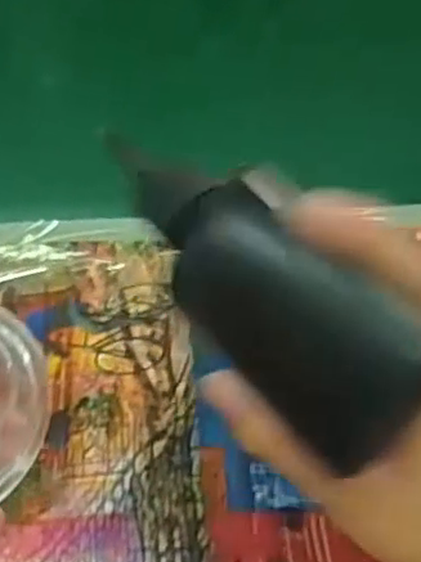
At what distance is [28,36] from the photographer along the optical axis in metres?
0.81

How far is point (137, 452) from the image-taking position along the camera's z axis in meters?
0.38

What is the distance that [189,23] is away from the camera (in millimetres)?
746

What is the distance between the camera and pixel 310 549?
1.161 feet

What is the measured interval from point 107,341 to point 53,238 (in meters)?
0.07

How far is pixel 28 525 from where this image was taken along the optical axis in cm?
35.0

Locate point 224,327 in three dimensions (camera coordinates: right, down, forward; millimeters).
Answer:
(4, 15, 245)

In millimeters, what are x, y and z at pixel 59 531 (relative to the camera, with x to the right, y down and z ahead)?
(-70, 117, 350)

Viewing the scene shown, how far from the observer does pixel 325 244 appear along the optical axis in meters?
0.22

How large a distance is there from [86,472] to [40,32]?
22.13 inches

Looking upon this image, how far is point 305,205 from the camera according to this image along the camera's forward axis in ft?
0.71

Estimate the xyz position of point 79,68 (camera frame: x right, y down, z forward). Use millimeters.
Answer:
(-133, -212, 800)

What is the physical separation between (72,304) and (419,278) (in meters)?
0.25

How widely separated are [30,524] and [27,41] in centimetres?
59.1

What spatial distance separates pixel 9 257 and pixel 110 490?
0.15 metres

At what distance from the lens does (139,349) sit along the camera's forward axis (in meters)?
0.41

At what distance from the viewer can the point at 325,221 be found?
0.710 feet
